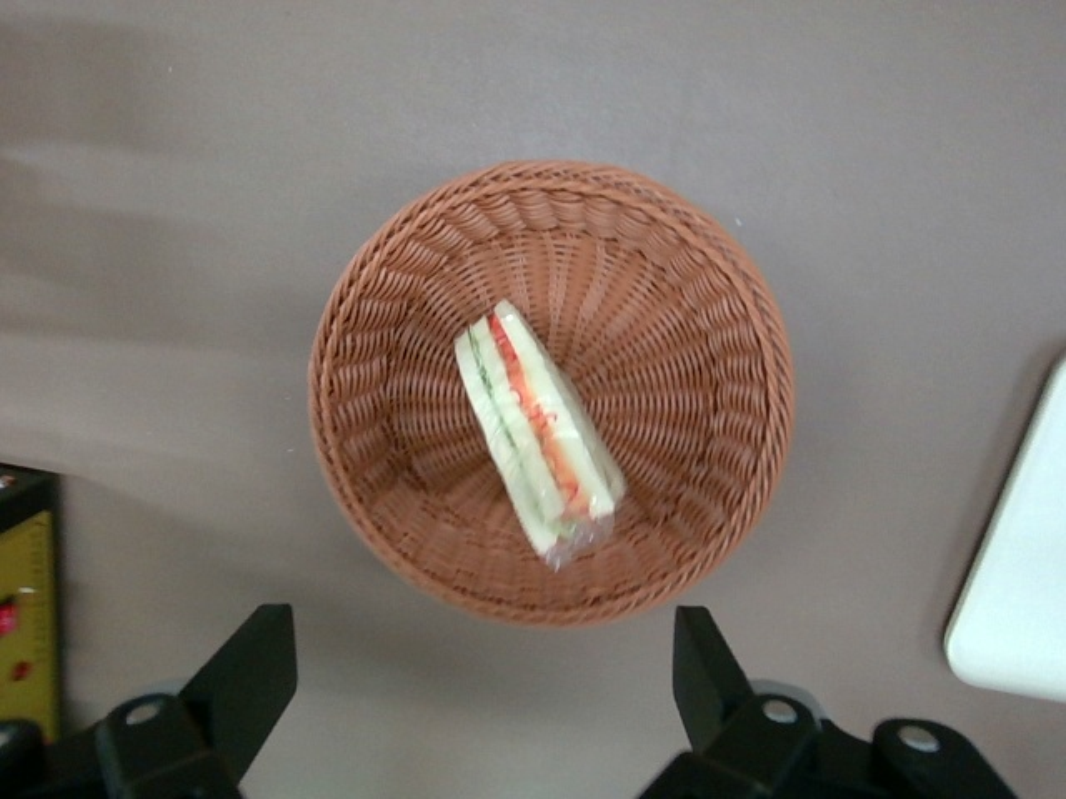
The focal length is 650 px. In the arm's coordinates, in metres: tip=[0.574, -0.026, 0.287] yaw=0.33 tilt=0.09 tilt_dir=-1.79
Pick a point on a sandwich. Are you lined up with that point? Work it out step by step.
Sandwich: at (537, 431)
Spot straight below the gripper: (530, 416)
Offset right in the picture: about 0.004 m
Offset up in the picture: about -0.008 m
Picture right, in the arm's axes = (cos(yaw), sin(yaw)) = (cos(0.33), sin(0.33)) = (0.946, 0.324)
Picture up, in the arm's axes = (-sin(yaw), cos(yaw)) = (-0.324, 0.946)
Move = offset right * picture right + offset up * picture up = 0.004 * (0.946, 0.324) + (-0.008) * (-0.324, 0.946) = (0.006, -0.006) m
New position = tip + move = (0.574, -0.026) + (0.006, -0.006) = (0.580, -0.032) m
Distance to move = sqrt(0.006^2 + (-0.006)^2) = 0.008 m
Lined up (within 0.02 m)? 0.008 < 0.02, so yes
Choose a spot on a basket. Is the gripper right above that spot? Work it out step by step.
Basket: at (700, 300)
Spot straight below the gripper: (530, 416)
Offset right in the picture: about 0.102 m
Offset up in the picture: about 0.057 m
Picture right, in the arm's axes = (cos(yaw), sin(yaw)) = (cos(0.33), sin(0.33)) = (0.946, 0.324)
Picture up, in the arm's axes = (-sin(yaw), cos(yaw)) = (-0.324, 0.946)
Move = offset right * picture right + offset up * picture up = 0.102 * (0.946, 0.324) + 0.057 * (-0.324, 0.946) = (0.078, 0.087) m
New position = tip + move = (0.574, -0.026) + (0.078, 0.087) = (0.652, 0.061) m
Distance to move = sqrt(0.078^2 + 0.087^2) = 0.117 m
Lined up (within 0.02 m)? 0.117 >= 0.02, so no
